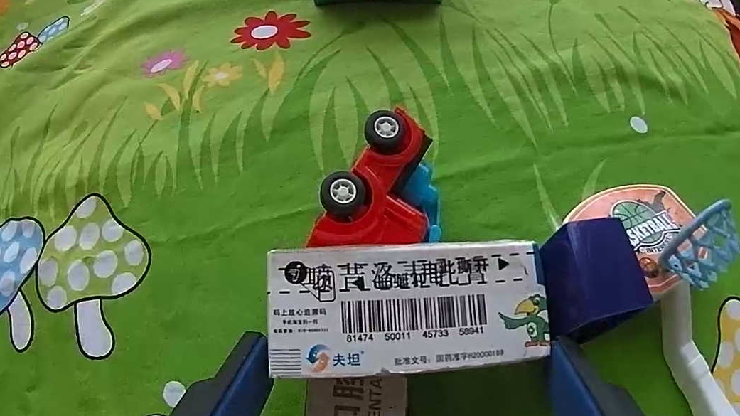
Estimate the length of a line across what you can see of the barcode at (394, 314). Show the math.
Actual size ≈ 3.7 cm
Opposite edges: (341, 317), (486, 310)
Size in pixels = √((486 - 341)² + (317 - 310)²) = 145 px
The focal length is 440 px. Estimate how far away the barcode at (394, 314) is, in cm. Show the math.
Depth = focal length · actual size / size in pixels = 440 · 3.7 / 145 = 11.2 cm
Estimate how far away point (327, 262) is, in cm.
10.9
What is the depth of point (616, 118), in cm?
19.1
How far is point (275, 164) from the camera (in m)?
0.169
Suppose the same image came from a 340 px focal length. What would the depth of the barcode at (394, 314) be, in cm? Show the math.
Depth = focal length · actual size / size in pixels = 340 · 3.7 / 145 = 8.7 cm
